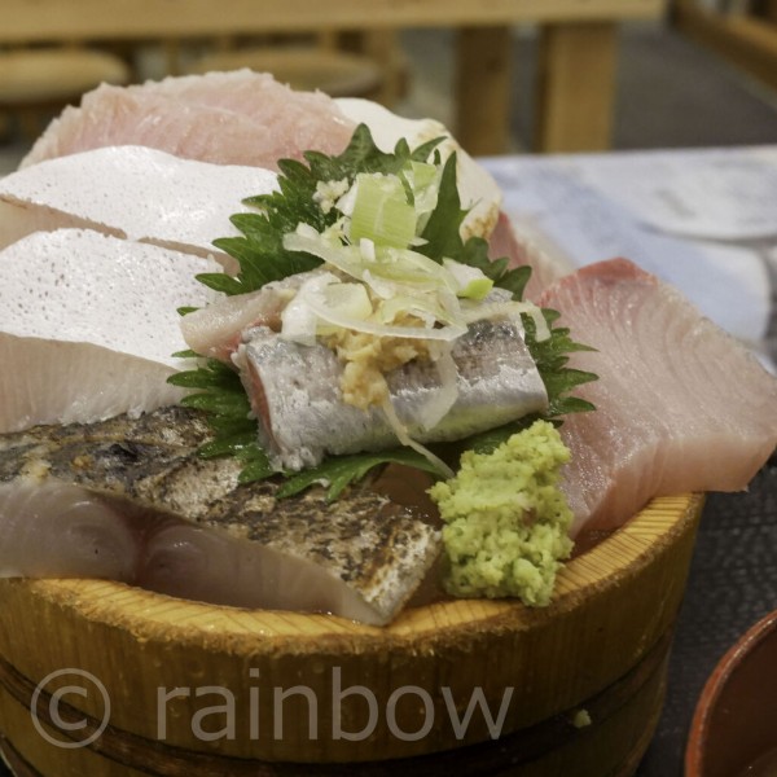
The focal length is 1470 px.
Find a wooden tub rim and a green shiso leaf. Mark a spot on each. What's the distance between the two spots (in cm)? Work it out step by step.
Wooden tub rim: pixel (371, 639), depth ≈ 25.8 cm
Green shiso leaf: pixel (281, 264), depth ≈ 30.3 cm
Gap in the image plane ≈ 7.2 cm
Depth gap = 30.3 − 25.8 = 4.5 cm
Total distance = √(gap in the image plane² + depth gap²) = √(7.2² + 4.5²) = 8.5 cm
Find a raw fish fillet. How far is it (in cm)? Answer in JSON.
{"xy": [201, 119], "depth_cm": 35.1}
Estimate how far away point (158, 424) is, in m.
0.285
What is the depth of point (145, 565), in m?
0.276
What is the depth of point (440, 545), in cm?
26.6
